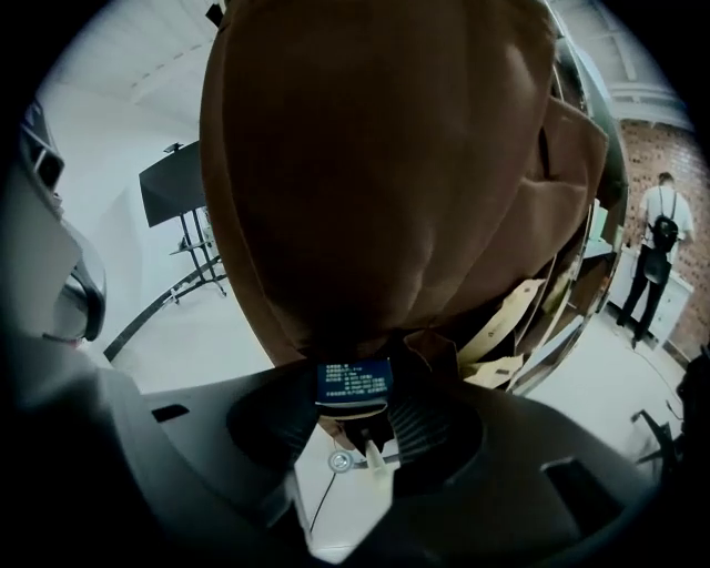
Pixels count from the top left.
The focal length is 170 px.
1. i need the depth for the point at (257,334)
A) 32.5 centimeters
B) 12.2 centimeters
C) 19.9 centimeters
B
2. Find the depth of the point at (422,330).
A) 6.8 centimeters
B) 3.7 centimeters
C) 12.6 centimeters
C
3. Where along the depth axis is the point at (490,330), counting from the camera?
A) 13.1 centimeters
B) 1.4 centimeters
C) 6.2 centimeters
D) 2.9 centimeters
A
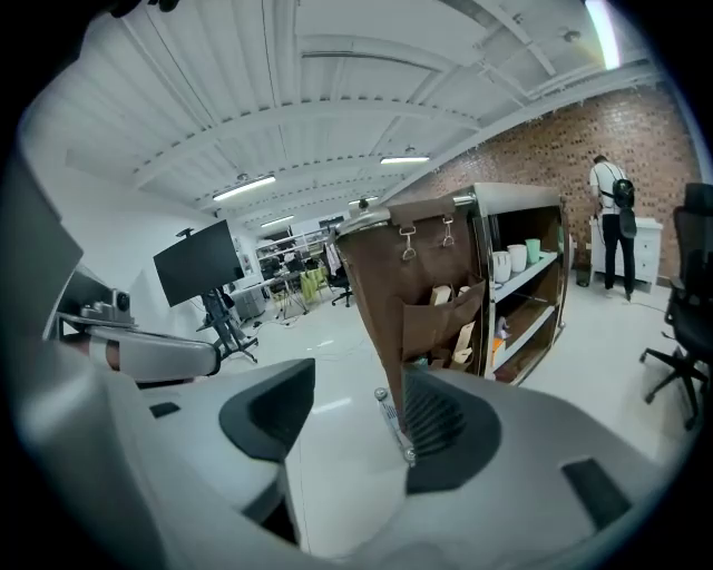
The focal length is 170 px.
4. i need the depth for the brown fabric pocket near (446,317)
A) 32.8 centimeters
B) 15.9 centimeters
A
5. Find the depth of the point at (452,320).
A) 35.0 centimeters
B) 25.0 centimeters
A
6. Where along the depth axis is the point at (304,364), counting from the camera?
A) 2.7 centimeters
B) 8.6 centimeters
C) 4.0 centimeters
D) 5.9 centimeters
B
